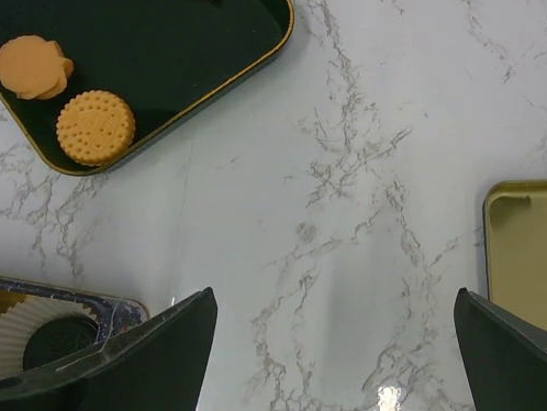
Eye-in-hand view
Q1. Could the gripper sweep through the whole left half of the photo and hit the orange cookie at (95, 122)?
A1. yes

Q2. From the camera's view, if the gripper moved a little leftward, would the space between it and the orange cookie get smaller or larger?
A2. smaller

